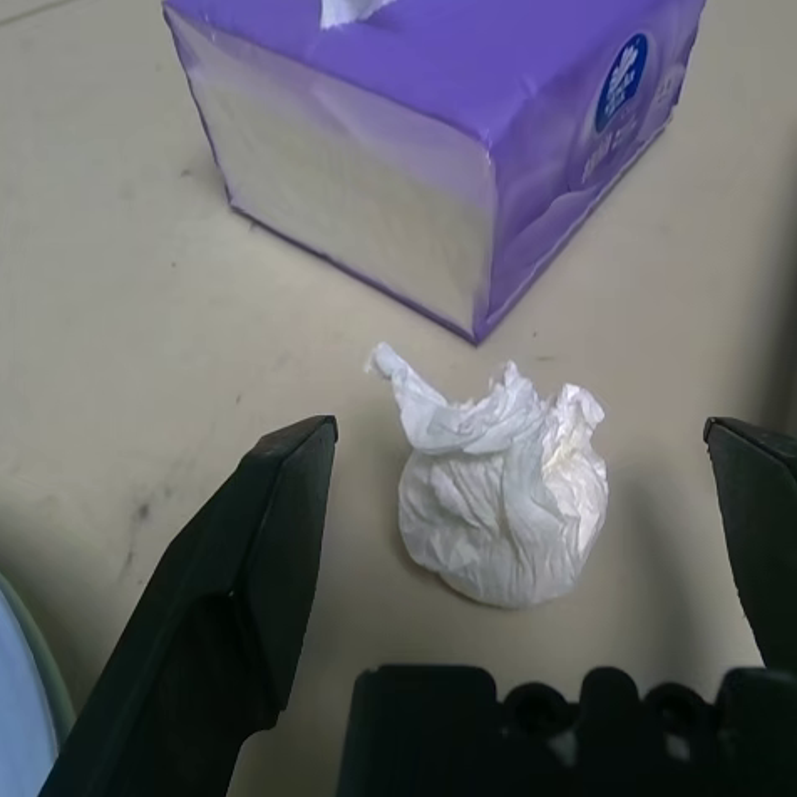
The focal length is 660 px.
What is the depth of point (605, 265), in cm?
19.4
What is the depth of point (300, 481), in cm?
10.3
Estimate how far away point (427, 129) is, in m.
0.13
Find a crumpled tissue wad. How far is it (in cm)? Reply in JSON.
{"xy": [506, 494], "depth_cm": 12.0}
